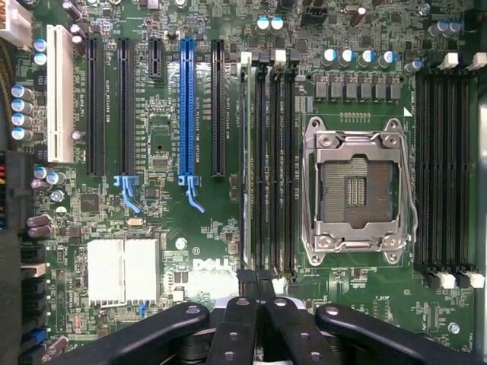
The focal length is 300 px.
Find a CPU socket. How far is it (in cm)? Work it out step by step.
Location: (359, 209)
Endpoints: (358, 132), (359, 252)
Apparent span = √((359 - 358)² + (252 - 132)²) = 120 px
Actual span ≈ 8.3 cm
Distance from the camera = focal length × actual span / apparent span = 300 × 8.3 / 120 = 20.8 cm
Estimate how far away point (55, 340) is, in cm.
20.2
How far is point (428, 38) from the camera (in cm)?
21.2
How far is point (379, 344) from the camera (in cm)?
8.5
